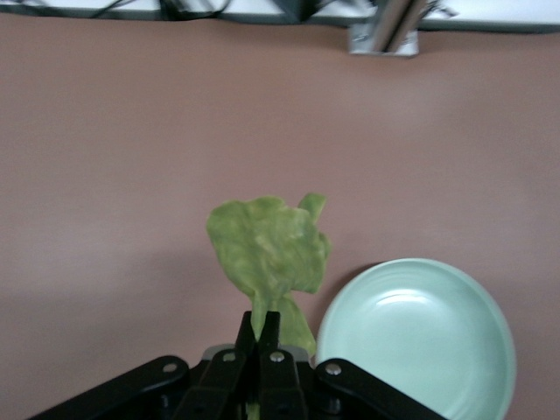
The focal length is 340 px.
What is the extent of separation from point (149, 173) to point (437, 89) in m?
0.361

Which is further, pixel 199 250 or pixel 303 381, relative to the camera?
pixel 199 250

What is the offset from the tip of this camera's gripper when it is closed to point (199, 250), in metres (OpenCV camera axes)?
(-0.079, -0.022, 0.203)

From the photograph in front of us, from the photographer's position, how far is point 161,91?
15.67 inches

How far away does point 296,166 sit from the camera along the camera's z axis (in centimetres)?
39.1

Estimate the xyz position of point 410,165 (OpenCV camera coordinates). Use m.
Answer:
(0.151, -0.057, 0.399)

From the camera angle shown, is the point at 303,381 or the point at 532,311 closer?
the point at 303,381

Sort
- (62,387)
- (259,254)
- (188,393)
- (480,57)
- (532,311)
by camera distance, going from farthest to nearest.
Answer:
(480,57) → (532,311) → (62,387) → (259,254) → (188,393)

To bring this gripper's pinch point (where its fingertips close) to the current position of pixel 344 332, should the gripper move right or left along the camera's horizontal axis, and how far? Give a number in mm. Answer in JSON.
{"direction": "right", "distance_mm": 74}

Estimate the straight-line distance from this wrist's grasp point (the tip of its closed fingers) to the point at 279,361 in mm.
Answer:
53

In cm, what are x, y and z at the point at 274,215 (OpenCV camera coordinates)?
(-0.4, 0.1, 16.2)

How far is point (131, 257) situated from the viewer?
0.362 m

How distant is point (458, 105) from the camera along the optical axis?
41.7 centimetres

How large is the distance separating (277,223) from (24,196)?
1.144 ft

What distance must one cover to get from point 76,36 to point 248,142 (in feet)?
0.811

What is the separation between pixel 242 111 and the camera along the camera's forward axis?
0.399 metres

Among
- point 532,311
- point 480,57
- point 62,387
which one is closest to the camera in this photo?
point 62,387

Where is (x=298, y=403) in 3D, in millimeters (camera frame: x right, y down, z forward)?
(4, 49, 87)

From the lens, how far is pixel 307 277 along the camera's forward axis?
166 mm

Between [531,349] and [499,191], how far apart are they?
179 mm

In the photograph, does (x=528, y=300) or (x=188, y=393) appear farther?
(x=528, y=300)

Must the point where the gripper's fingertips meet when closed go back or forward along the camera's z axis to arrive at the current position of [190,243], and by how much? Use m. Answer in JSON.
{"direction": "forward", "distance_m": 0.204}

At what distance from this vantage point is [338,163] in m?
0.394

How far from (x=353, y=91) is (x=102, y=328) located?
1.272 feet

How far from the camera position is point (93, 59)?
0.401m

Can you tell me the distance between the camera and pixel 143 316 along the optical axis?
1.154 feet

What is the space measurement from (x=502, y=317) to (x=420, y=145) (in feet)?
0.686
